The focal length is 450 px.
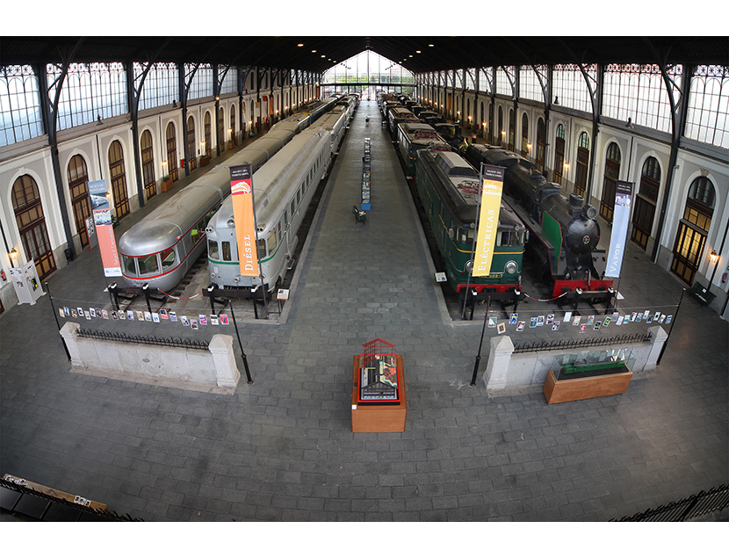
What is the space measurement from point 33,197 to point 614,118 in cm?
2708

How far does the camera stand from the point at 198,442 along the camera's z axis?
35.3ft

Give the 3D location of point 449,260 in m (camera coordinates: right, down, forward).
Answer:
(3.09, -0.67, 16.55)

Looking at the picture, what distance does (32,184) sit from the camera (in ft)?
56.3

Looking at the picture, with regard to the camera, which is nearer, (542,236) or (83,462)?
(83,462)

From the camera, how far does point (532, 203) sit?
61.3 feet

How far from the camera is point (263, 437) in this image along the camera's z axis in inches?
430

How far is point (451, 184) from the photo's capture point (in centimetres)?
1847

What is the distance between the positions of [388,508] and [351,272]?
35.1ft

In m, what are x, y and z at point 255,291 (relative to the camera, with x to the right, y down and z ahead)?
(-3.57, 0.40, 14.80)

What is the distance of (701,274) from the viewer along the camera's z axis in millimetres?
16734

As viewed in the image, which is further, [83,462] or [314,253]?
[314,253]

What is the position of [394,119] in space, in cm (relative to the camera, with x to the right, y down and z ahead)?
(314, -1655, 4697)

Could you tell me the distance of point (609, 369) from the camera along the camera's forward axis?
1202 centimetres

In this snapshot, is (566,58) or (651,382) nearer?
(651,382)

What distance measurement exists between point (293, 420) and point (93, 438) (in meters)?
4.76

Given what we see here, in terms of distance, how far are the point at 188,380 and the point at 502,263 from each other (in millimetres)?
10343

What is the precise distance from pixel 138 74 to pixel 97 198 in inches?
548

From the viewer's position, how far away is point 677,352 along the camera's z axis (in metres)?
13.9

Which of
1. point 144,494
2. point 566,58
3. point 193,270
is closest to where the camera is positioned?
point 144,494

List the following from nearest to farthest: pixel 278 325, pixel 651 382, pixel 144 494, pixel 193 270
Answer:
pixel 144 494
pixel 651 382
pixel 278 325
pixel 193 270

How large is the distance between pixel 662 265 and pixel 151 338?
65.4ft

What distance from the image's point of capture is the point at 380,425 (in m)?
11.0
